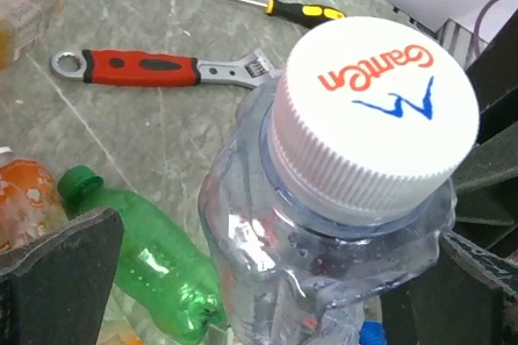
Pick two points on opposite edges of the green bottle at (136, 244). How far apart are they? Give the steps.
Physical size ≈ 15.9 cm
Endpoints: (66, 172), (214, 324)
Size in pixels = √((214 − 66)² + (324 − 172)²) = 212 px
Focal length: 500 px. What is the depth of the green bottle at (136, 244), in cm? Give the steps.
Distance from the camera = focal length × physical size / size in pixels = 500 × 15.9 / 212 = 37.5 cm
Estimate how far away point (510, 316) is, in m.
0.078
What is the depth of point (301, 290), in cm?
9.6
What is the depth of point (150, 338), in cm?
37.1
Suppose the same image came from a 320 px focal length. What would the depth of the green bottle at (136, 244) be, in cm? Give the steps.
Distance from the camera = focal length × physical size / size in pixels = 320 × 15.9 / 212 = 24.0 cm
